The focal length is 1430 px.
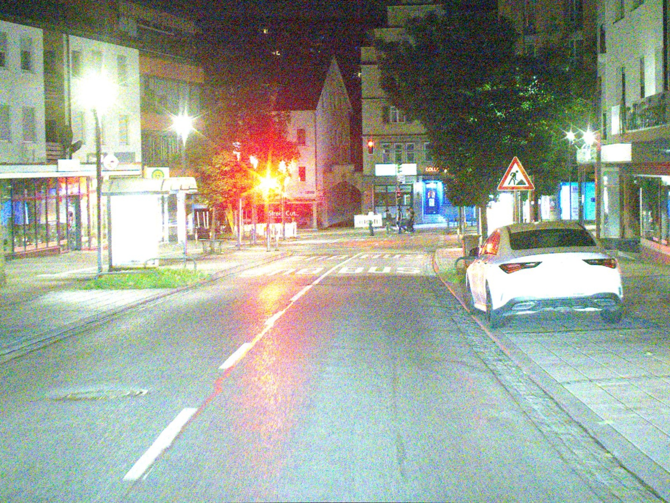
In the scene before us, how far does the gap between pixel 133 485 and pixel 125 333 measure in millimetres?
12614

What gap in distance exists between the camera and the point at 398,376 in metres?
14.5

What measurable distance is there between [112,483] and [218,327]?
12.7 metres

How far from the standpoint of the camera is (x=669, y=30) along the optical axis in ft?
126

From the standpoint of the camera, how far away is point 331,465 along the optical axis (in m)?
9.19

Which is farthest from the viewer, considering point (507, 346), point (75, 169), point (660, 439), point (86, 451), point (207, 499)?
point (75, 169)

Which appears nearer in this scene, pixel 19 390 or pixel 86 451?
pixel 86 451

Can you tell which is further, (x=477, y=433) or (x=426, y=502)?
(x=477, y=433)

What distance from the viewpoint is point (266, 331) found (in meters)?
20.2

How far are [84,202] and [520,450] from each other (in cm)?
5017

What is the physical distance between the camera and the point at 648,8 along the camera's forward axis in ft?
140

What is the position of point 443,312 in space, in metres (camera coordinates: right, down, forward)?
(1.87, 1.03, 24.75)

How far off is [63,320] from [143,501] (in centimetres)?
1596

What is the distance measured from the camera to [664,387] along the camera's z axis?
43.4 ft

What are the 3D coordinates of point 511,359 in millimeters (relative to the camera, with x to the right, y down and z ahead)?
(2071, 1262, 16892)

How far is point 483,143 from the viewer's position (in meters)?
33.4

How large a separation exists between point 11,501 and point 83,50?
192 feet

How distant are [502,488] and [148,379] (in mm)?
6146

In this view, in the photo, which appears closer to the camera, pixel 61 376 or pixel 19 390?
pixel 19 390

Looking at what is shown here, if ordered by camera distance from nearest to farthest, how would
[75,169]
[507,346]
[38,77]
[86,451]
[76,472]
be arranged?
[76,472], [86,451], [507,346], [75,169], [38,77]

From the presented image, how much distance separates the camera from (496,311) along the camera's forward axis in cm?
2041

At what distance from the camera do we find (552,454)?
392 inches

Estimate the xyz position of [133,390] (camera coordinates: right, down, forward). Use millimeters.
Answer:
(-1859, 1268, 13214)
